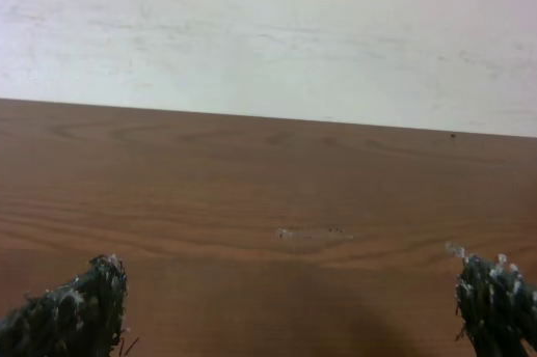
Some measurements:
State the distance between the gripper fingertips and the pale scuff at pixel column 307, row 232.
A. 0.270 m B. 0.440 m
A
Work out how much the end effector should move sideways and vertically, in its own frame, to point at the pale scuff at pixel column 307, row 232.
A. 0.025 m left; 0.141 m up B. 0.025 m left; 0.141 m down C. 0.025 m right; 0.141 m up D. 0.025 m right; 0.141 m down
D
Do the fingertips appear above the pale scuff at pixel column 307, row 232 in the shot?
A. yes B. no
B
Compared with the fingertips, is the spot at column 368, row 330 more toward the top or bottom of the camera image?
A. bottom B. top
A
